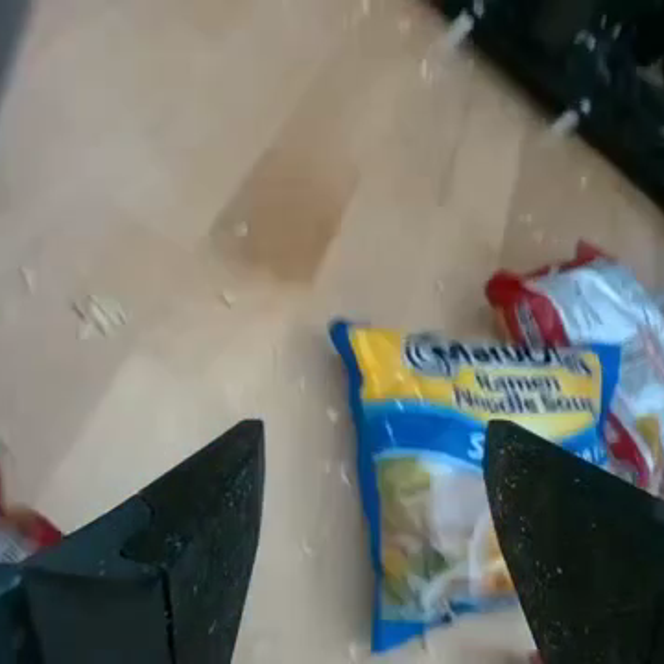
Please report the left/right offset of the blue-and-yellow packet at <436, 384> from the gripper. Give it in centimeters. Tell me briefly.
For the blue-and-yellow packet at <436, 384>: 3.6 centimetres right.
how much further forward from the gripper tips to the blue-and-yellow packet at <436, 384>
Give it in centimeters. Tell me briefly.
Around 11.6 centimetres to go.
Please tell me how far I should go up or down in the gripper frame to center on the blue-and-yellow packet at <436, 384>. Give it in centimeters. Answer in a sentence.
Shift 4.1 centimetres down.
